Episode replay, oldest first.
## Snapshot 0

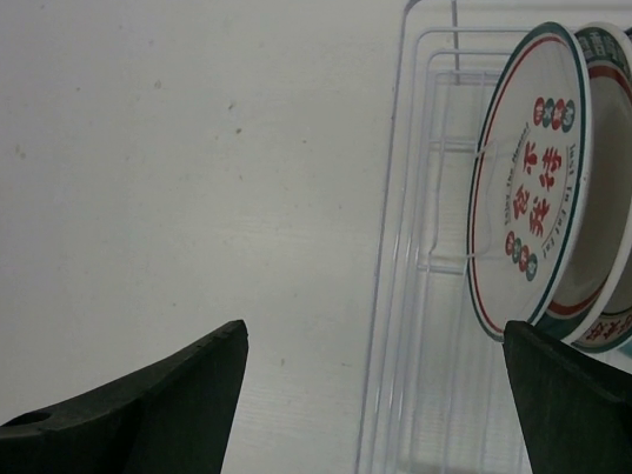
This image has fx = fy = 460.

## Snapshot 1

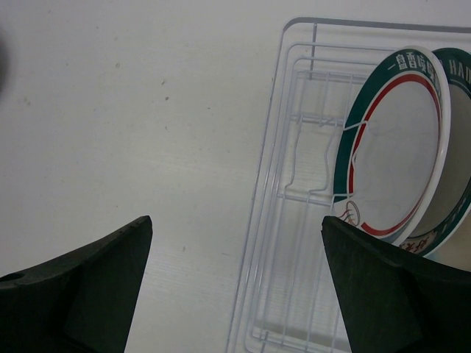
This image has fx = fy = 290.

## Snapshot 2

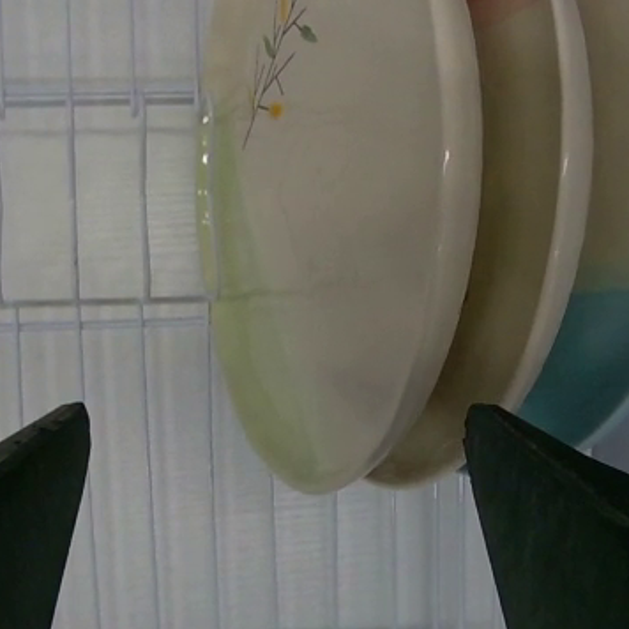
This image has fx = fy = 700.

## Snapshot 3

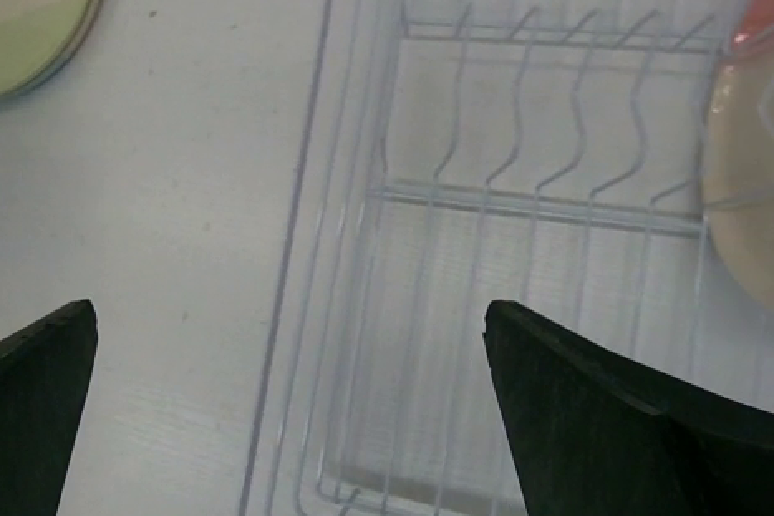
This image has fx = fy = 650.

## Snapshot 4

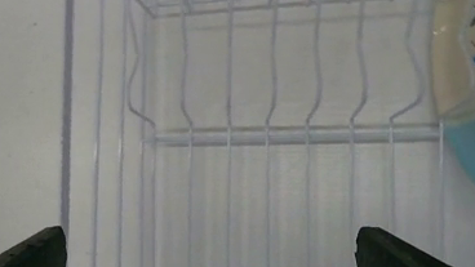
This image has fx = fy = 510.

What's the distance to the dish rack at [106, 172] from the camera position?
About 0.437 metres.
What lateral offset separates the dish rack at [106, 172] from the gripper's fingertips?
Close to 0.089 metres left.
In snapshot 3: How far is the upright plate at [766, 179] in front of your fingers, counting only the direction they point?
About 0.165 metres along the axis.
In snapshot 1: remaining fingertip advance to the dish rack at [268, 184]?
Looks like 0.184 metres.
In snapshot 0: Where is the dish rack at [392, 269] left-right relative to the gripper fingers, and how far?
I'd say 0.016 metres right.
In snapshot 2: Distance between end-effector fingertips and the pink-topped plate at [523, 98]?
0.097 metres, roughly.
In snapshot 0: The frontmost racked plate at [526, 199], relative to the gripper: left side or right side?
Should be right.
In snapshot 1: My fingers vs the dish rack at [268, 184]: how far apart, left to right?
Looks like 0.045 metres right.
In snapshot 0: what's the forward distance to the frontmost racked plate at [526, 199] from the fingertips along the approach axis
0.152 metres.
